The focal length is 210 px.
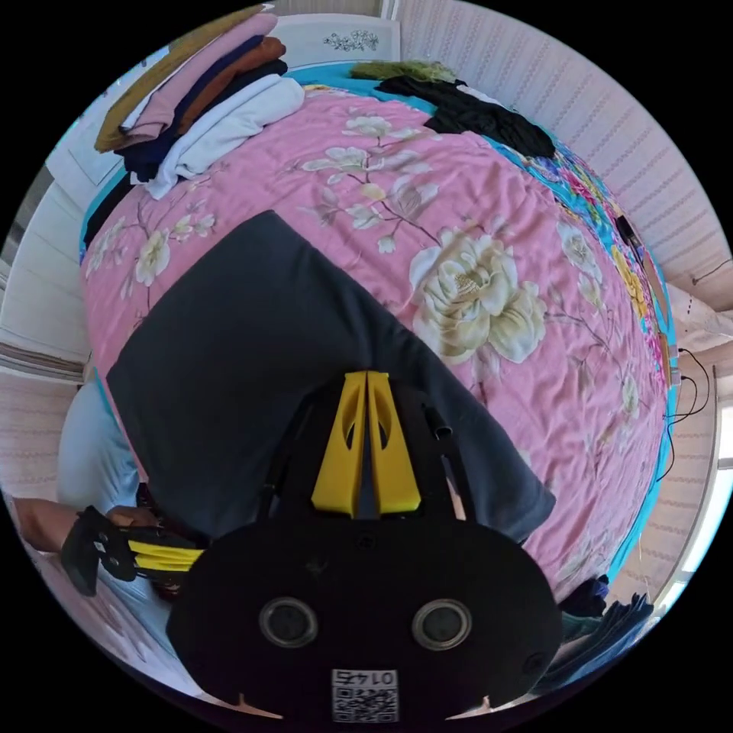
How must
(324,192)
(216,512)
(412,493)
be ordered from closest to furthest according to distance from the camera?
1. (412,493)
2. (216,512)
3. (324,192)

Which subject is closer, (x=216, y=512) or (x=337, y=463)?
(x=337, y=463)

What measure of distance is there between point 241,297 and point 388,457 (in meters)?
0.16

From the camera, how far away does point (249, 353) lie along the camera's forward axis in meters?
0.15

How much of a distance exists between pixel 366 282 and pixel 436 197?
147 mm

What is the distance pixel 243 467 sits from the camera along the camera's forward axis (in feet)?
0.45

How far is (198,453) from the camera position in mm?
136

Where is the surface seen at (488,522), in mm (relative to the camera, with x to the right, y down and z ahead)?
(96, 119, 131)

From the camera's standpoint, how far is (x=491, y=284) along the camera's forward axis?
17.8cm

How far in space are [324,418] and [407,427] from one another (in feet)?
0.11

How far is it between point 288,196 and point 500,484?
1.106ft

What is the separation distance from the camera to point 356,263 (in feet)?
0.58

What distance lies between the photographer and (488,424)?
0.448 ft

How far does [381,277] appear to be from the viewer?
177 millimetres

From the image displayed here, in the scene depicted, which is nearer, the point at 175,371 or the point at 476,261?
the point at 175,371

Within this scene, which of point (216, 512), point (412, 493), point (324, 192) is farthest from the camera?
point (324, 192)

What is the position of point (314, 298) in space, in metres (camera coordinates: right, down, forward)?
(-0.041, -0.058, 0.155)

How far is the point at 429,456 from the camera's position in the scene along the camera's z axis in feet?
0.23

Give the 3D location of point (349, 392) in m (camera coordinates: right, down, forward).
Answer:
(-0.009, 0.008, 0.102)

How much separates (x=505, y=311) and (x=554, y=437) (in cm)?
13.7

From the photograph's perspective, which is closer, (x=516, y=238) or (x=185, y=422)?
(x=185, y=422)

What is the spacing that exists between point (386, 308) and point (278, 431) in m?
0.13

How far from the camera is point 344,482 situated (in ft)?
0.21
